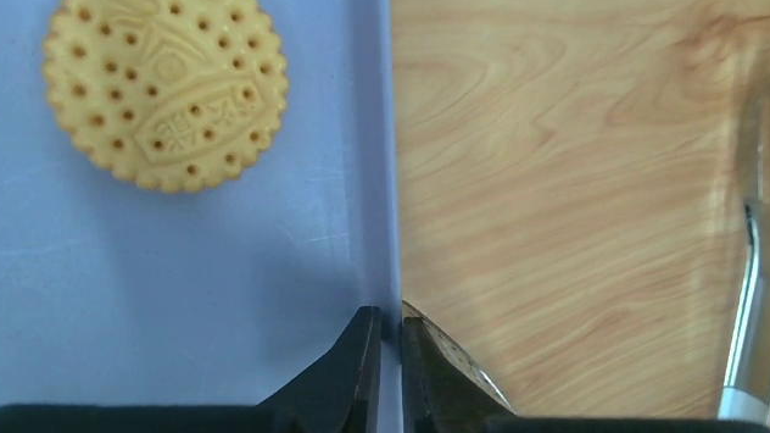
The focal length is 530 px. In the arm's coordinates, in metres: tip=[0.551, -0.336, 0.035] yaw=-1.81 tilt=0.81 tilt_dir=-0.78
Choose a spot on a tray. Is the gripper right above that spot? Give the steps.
Tray: at (72, 288)
Spot straight below the gripper: (376, 311)
Error right in the image ≈ -0.077 m
Error up in the image ≈ 0.015 m
Image right, in the arm's axes = (cos(yaw), sin(yaw)) = (cos(-1.81), sin(-1.81)) = (-0.237, -0.972)
Image up, in the arm's axes = (-sin(yaw), cos(yaw)) = (0.972, -0.237)
Move = error right × image right + error up × image up = -0.077 × (-0.237, -0.972) + 0.015 × (0.972, -0.237) = (0.033, 0.071) m
Goal = tip + move = (0.551, -0.336) + (0.033, 0.071) = (0.584, -0.265) m
Distance to move = √(0.033² + 0.071²) = 0.078 m
Lined up (within 0.02 m)? 0.078 ≥ 0.02, so no
